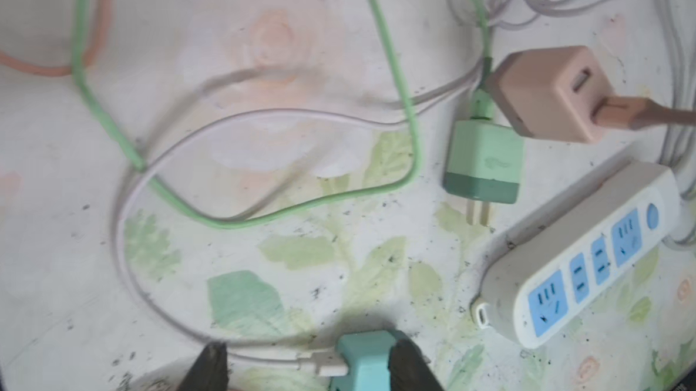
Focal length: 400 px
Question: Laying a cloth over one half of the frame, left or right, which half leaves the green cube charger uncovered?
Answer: Left

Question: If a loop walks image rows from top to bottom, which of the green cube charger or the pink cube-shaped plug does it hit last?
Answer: The green cube charger

